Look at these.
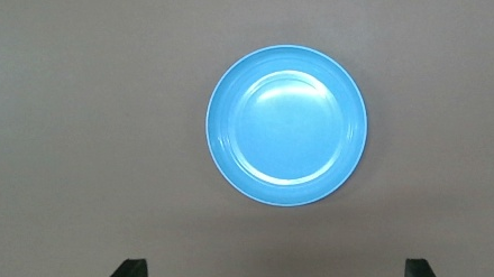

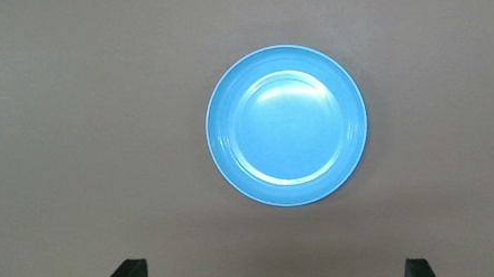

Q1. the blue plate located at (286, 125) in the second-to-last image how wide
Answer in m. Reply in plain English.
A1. The span of the blue plate located at (286, 125) in the second-to-last image from edge to edge is 0.200 m.

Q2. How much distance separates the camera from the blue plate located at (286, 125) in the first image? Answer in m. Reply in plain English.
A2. The blue plate located at (286, 125) in the first image appears at a camera distance of 0.550 m.

